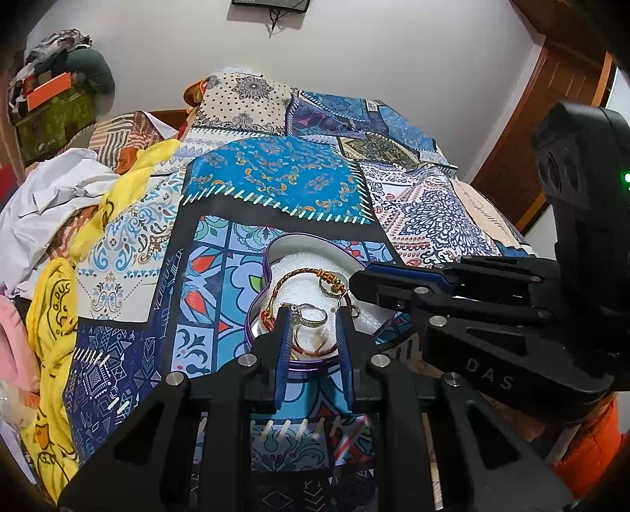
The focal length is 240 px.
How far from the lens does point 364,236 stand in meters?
0.254

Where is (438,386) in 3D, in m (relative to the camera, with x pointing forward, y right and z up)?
(0.063, 0.040, -0.043)

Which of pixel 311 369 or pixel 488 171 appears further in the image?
pixel 488 171

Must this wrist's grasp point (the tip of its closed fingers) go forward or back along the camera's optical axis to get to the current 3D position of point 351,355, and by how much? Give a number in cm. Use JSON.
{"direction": "back", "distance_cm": 4.9}

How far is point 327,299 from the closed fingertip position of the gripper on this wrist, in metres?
0.031

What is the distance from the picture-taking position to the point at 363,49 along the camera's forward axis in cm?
103.2

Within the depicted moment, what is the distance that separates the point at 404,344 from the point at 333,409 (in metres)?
0.066

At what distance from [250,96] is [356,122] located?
350 mm

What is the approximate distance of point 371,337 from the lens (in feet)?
0.303

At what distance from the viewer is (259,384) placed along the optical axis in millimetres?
70

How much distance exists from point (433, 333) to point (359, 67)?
62.35 inches

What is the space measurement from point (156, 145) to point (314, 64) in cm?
115.6

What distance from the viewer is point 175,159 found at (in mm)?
361

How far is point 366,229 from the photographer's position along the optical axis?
0.862ft

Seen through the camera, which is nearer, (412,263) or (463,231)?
(412,263)

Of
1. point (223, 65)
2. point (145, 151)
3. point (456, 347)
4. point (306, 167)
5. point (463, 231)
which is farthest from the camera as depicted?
point (223, 65)

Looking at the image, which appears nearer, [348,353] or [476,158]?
[348,353]

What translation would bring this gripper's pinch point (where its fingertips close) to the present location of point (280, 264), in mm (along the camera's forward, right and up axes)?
(43, -25, 27)

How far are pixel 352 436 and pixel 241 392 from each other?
94 millimetres

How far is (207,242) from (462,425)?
0.198m

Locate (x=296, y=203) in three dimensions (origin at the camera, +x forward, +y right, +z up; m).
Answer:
(0.261, -0.021, 0.055)

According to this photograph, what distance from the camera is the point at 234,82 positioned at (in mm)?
462

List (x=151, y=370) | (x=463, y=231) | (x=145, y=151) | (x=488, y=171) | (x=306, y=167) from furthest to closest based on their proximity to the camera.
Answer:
1. (x=488, y=171)
2. (x=145, y=151)
3. (x=306, y=167)
4. (x=463, y=231)
5. (x=151, y=370)

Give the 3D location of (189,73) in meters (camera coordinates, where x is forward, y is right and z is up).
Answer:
(0.946, -0.711, 1.021)

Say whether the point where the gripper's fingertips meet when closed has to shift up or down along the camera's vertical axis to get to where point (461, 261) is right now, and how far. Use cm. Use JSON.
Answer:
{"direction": "up", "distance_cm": 3.0}

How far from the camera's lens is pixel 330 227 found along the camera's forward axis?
0.826ft

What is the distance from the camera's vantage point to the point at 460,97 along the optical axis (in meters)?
1.313
